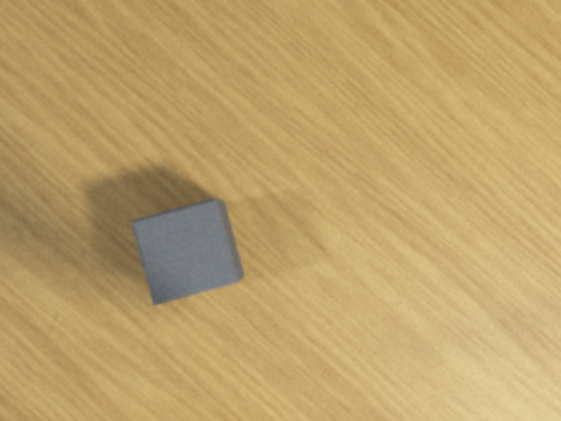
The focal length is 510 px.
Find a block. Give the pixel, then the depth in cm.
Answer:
[188, 250], 14.7 cm

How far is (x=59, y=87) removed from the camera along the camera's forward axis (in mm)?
174

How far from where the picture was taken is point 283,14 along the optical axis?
0.573 ft

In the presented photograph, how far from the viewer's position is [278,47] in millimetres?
174

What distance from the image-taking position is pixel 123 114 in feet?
0.569

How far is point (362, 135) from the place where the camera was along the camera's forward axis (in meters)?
0.173

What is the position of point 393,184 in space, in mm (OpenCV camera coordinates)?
(38, -9, 173)

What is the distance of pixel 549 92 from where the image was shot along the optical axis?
174 mm

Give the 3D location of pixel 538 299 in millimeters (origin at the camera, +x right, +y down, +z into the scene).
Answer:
(87, 30, 172)

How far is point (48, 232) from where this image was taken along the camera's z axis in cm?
17.2

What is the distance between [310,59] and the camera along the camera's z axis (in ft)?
0.572
